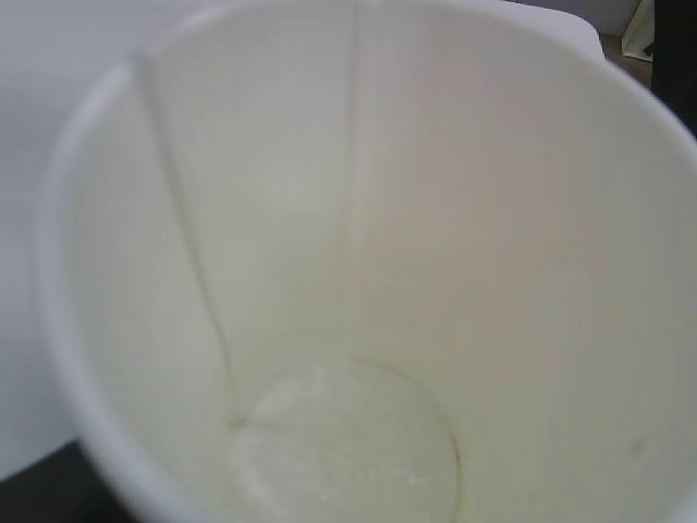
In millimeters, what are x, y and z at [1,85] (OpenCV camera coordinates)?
(-192, -88, 299)

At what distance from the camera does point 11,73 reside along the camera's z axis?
30.7 centimetres

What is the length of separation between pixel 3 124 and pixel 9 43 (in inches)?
3.08

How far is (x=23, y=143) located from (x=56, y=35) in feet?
0.334

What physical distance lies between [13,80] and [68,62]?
3.1 centimetres

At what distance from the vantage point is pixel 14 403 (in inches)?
7.47

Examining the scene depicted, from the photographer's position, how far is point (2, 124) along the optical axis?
0.279 metres

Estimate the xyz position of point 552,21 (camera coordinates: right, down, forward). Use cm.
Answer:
(16.5, -18.0, 43.7)

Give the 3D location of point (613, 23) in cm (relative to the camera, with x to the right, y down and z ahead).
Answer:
(91.4, -76.0, 186.5)

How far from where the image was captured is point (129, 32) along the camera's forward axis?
1.137ft

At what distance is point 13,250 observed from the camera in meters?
0.231

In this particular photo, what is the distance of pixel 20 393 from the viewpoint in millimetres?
192

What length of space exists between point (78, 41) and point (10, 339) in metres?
0.210

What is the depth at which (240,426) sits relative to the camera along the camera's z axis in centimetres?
13.5

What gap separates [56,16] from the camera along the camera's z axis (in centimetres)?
34.7

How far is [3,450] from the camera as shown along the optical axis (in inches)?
7.06

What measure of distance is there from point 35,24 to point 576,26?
15.47 inches
